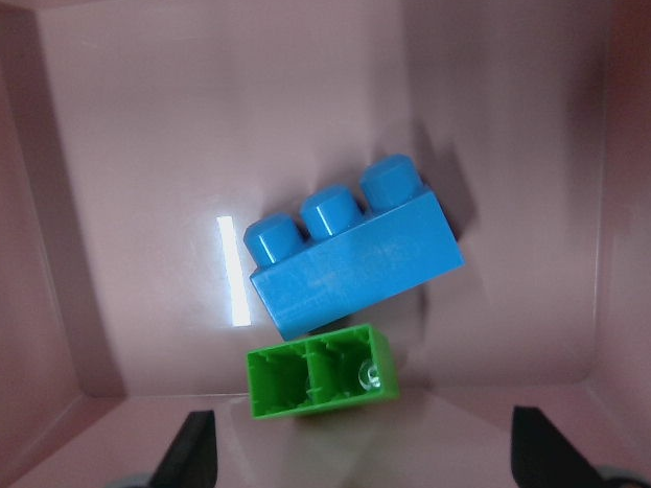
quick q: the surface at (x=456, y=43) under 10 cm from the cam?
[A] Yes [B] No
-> [B]
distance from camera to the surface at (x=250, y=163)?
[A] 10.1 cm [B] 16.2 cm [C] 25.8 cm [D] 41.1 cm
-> [C]
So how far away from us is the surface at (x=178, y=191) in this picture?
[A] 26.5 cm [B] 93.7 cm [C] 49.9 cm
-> [A]
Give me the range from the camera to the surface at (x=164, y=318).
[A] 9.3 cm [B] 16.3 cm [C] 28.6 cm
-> [C]
